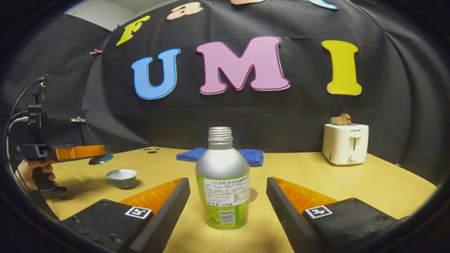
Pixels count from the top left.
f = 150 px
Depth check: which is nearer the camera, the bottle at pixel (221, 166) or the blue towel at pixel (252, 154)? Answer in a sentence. Comparing the bottle at pixel (221, 166) and the blue towel at pixel (252, 154), the smaller distance from the camera belongs to the bottle.
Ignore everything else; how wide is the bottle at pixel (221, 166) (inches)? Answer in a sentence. The bottle at pixel (221, 166) has a width of 2.4 inches.
